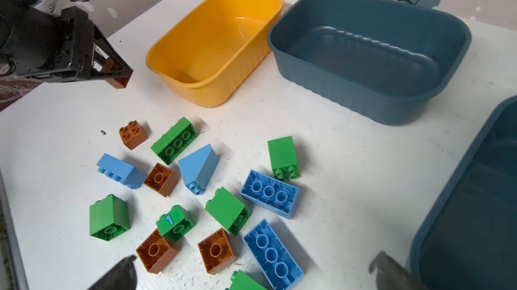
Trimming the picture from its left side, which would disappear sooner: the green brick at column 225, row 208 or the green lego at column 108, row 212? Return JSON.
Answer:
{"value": "the green lego"}
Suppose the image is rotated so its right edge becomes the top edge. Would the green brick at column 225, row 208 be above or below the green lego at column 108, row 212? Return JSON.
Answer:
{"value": "above"}
